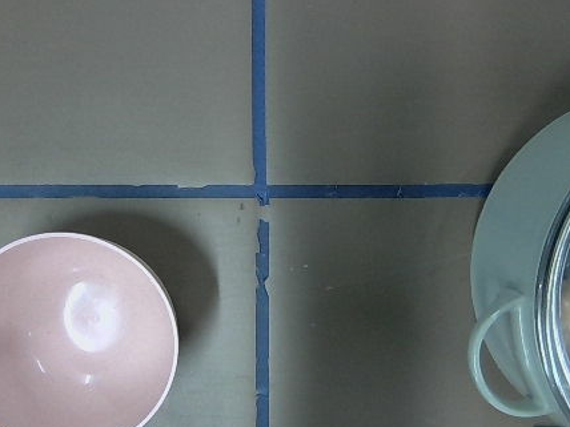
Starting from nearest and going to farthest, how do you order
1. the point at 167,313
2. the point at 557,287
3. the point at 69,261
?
1. the point at 557,287
2. the point at 167,313
3. the point at 69,261

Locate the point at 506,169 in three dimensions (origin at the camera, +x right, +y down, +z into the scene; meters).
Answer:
(0.155, -0.031, 0.432)

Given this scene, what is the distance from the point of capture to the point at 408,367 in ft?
1.56

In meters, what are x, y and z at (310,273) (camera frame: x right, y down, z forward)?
(0.020, 0.046, 0.469)

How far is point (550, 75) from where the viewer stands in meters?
0.45

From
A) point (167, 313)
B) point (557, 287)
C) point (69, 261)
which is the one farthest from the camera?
point (69, 261)

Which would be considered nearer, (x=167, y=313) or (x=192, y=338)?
(x=167, y=313)

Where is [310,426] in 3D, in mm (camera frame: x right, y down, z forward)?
(20, 167, 480)

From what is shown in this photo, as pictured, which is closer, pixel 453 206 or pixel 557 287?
pixel 557 287

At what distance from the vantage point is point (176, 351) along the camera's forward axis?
401 mm

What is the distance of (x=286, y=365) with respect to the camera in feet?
1.56

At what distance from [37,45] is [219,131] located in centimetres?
14.5

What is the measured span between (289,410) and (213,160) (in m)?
0.20

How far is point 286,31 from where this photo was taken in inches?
17.80

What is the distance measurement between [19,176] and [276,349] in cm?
23.3

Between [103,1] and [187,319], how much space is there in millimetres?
243

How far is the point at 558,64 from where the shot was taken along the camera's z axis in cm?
45.4

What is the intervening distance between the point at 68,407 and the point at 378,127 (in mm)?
304

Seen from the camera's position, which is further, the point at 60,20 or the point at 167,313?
the point at 60,20

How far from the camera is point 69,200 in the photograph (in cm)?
46.5

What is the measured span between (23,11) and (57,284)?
0.657ft

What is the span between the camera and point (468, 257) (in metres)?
0.47

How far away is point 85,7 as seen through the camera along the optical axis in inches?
17.75
